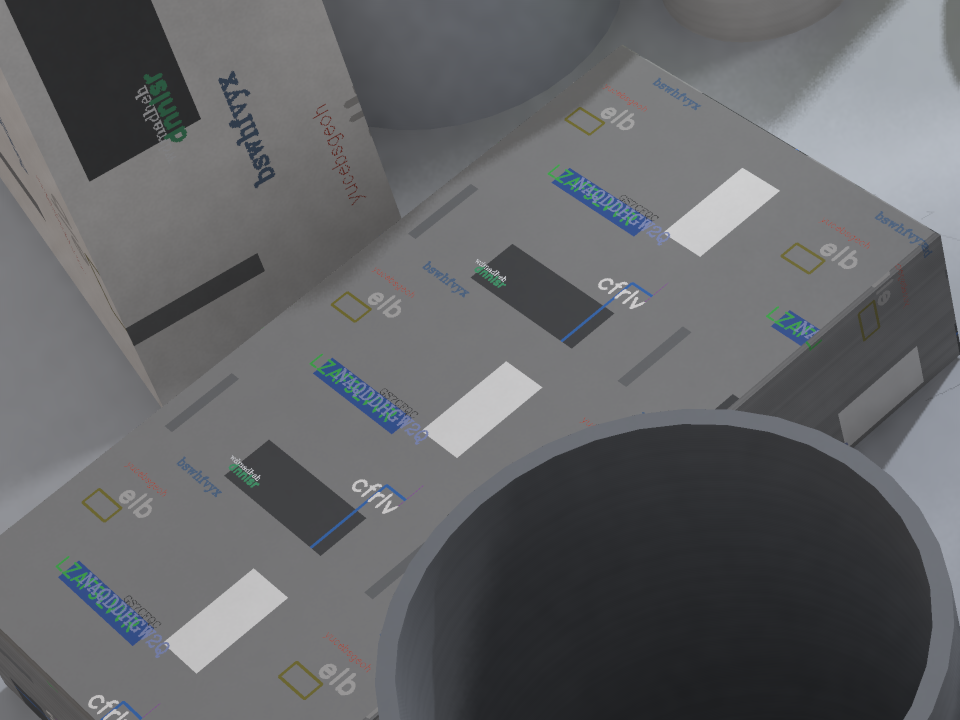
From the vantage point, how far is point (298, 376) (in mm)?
590

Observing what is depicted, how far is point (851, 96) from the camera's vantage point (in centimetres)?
65.7

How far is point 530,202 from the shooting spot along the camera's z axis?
60.7 cm

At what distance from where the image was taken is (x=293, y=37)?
597 mm

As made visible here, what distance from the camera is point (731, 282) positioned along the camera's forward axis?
1.901 feet

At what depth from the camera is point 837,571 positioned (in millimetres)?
471

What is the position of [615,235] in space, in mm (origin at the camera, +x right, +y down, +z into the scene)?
(27, -24, 595)

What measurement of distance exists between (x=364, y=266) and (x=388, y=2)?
76mm

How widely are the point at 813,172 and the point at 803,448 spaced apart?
153 millimetres

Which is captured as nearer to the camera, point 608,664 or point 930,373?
point 608,664

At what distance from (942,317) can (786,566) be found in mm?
127

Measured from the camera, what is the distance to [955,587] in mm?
565

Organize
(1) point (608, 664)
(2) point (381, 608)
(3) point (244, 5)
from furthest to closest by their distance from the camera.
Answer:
(3) point (244, 5), (2) point (381, 608), (1) point (608, 664)

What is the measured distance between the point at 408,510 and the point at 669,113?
0.11m

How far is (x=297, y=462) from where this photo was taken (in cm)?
57.5

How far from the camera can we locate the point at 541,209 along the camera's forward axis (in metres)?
0.60

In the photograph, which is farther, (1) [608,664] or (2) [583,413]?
(2) [583,413]

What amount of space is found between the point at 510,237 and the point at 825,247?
2.52 inches

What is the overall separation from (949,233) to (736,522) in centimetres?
16.9

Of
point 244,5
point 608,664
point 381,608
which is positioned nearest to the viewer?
point 608,664

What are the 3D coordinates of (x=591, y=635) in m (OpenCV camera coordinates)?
(0.018, 0.045, 0.489)

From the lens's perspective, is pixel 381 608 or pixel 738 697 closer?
pixel 738 697

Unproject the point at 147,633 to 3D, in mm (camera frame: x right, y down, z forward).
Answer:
(-61, 50, 556)
